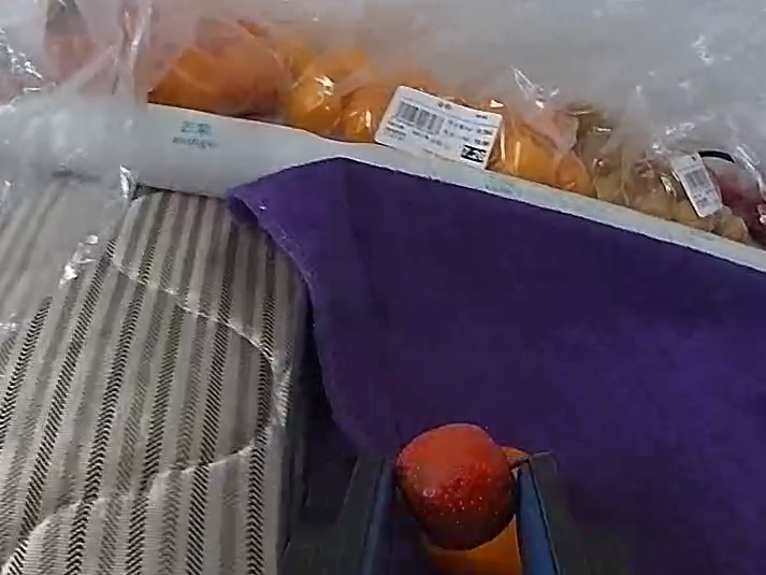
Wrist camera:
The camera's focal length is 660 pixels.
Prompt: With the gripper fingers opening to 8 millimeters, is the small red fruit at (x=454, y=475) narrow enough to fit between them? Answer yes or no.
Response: no

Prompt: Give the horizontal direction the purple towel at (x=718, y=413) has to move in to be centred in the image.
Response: left

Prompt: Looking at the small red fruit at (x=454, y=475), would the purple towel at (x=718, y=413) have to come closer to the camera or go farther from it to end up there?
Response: closer

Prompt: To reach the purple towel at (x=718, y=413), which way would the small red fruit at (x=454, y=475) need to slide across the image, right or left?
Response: right

